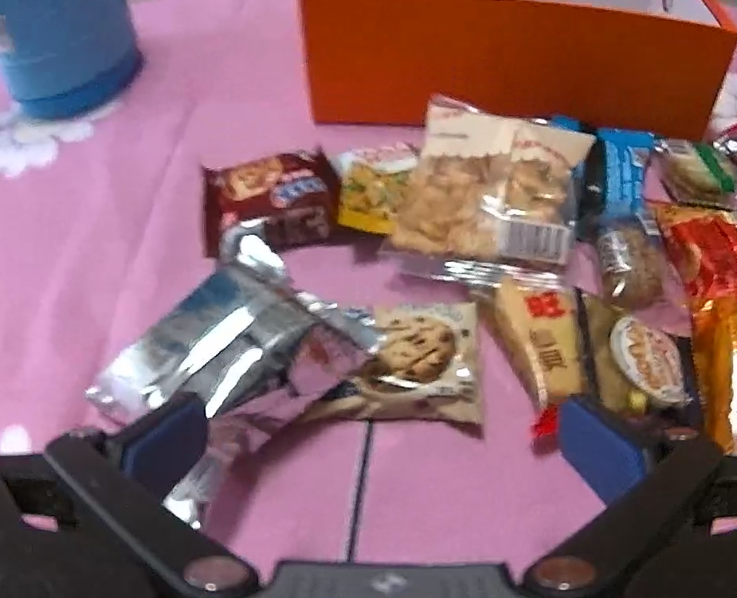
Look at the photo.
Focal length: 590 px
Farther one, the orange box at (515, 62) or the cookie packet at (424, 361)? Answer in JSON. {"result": "orange box"}
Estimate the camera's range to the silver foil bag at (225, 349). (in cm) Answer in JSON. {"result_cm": 23.0}
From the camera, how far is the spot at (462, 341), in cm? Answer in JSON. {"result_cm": 26.8}
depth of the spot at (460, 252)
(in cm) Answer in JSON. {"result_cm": 28.3}
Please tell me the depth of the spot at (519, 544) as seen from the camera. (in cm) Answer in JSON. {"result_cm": 23.1}
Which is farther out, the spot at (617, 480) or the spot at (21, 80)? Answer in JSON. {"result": "spot at (21, 80)"}
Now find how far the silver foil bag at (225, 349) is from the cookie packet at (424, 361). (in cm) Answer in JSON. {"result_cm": 8.8}
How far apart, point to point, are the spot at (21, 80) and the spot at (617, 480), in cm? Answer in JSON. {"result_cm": 47.8}
